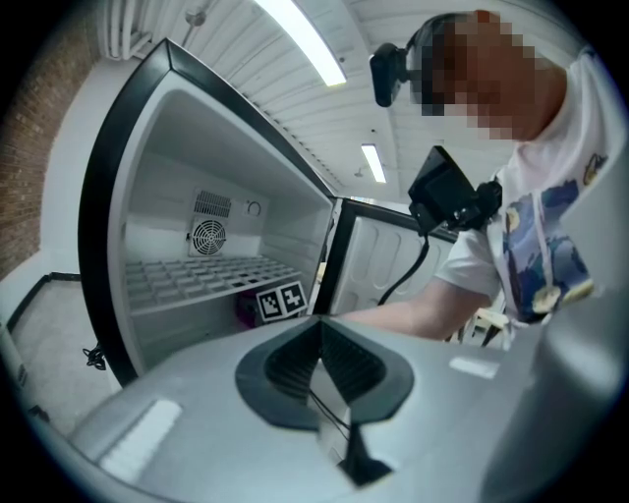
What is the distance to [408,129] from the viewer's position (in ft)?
4.700

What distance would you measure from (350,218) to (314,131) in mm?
2536

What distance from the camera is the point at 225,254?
1.080 feet

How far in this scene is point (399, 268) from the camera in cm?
33.2

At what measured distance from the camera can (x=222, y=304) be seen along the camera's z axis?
0.345m

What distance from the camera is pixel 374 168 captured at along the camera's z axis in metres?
2.163

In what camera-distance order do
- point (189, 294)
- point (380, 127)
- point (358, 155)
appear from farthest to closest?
1. point (358, 155)
2. point (380, 127)
3. point (189, 294)

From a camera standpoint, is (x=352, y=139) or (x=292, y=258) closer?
(x=292, y=258)

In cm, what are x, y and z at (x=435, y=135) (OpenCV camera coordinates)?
(153.4, -143.1, 130.6)

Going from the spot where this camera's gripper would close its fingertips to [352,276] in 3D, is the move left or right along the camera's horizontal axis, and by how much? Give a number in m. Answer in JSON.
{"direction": "right", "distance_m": 0.081}

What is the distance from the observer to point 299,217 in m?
0.385

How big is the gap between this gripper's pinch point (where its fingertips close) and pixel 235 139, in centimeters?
18.4

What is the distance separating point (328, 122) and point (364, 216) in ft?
7.494

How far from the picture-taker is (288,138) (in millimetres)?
2288

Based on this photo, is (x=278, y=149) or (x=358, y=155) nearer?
(x=278, y=149)

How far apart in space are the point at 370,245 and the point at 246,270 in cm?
28.5

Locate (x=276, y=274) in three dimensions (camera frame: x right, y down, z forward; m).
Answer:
(-0.087, 0.063, 0.311)

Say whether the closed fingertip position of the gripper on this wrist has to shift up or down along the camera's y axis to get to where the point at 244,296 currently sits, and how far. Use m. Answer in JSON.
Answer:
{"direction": "down", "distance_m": 0.078}

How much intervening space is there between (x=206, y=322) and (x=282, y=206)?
381 mm

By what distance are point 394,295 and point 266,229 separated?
397mm

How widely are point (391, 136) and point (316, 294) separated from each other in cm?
220.2

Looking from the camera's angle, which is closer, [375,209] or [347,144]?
[375,209]

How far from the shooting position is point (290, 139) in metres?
2.336

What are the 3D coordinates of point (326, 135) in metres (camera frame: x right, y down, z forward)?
(0.169, -1.848, 2.107)

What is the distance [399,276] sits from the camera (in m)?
0.333

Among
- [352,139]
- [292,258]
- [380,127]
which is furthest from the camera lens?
[352,139]

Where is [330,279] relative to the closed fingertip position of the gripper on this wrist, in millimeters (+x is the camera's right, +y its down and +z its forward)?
(26, 28, 241)
